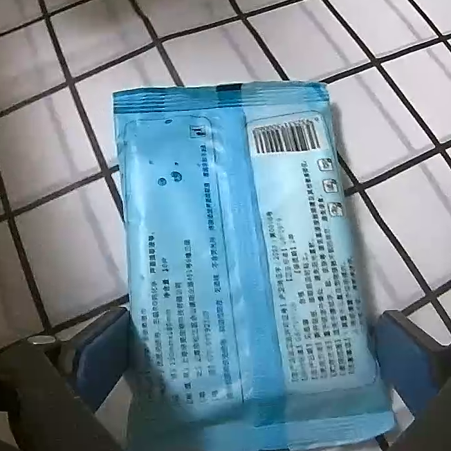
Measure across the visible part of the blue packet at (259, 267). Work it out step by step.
True size: about 6.8 cm
Edge pixels: (129, 273), (355, 263)
Size in pixels = sqrt((355 - 129)^2 + (273 - 263)^2) = 226 px
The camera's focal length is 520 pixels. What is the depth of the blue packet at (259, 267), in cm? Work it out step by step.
Depth = focal length * true size / size in pixels = 520 * 6.8 / 226 = 15.6 cm
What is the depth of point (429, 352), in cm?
10.6
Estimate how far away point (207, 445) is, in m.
0.128
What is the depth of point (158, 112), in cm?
17.0
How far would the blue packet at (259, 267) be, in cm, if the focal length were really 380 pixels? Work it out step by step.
Depth = focal length * true size / size in pixels = 380 * 6.8 / 226 = 11.4 cm
